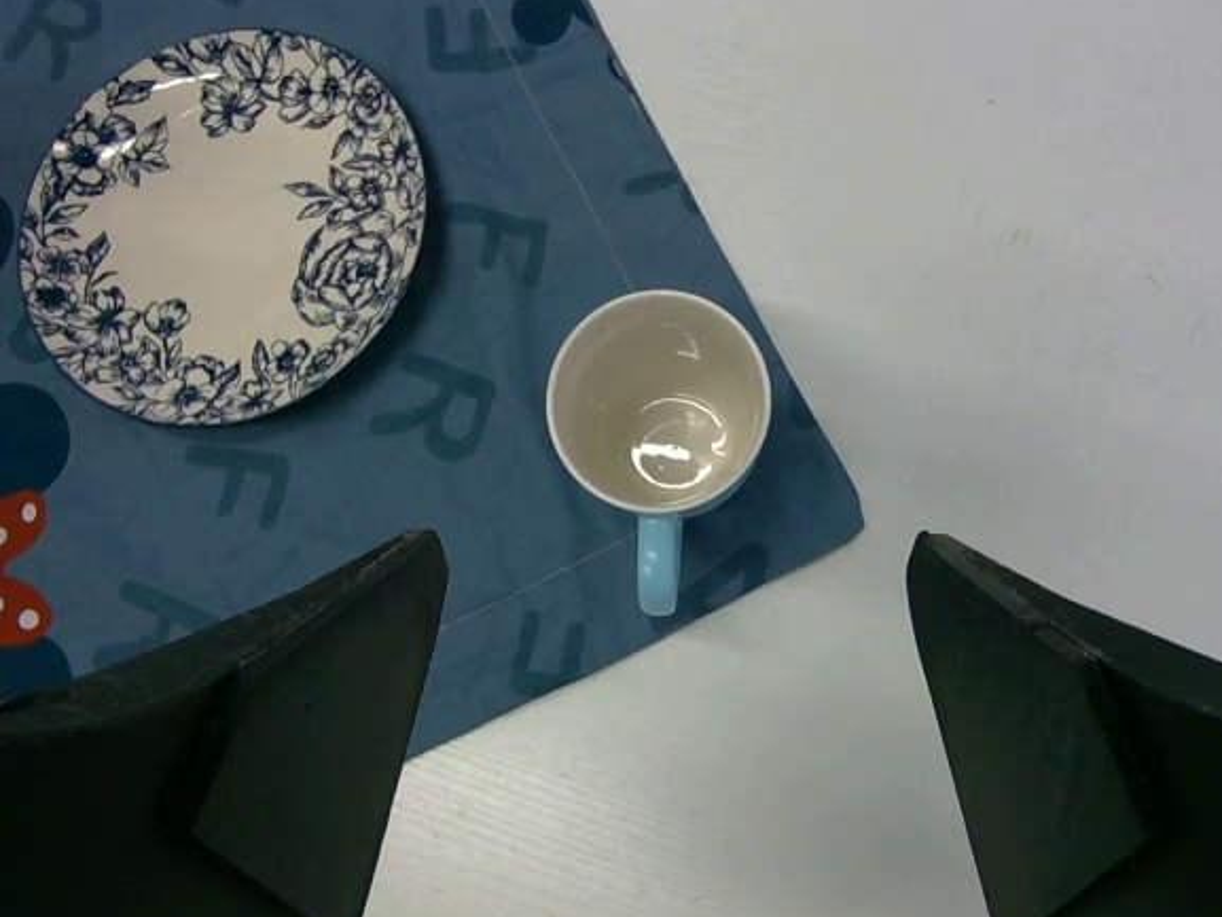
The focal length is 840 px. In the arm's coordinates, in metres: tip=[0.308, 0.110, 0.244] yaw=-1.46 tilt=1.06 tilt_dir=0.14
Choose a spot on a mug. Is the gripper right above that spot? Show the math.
Mug: pixel (659, 426)
Where the gripper would land: (710, 582)
Offset right in the image ≈ -0.023 m
Offset up in the image ≈ 0.074 m
Image right, in the arm's axes = (cos(yaw), sin(yaw)) = (cos(-1.46), sin(-1.46)) = (0.111, -0.994)
Image up, in the arm's axes = (-sin(yaw), cos(yaw)) = (0.994, 0.111)
Move = offset right · image right + offset up · image up = -0.023 · (0.111, -0.994) + 0.074 · (0.994, 0.111) = (0.071, 0.031) m
New position = tip + move = (0.308, 0.110) + (0.071, 0.031) = (0.379, 0.141) m
Distance to move = √(0.071² + 0.031²) = 0.077 m
Lined up (within 0.02 m)? 0.077 ≥ 0.02, so no
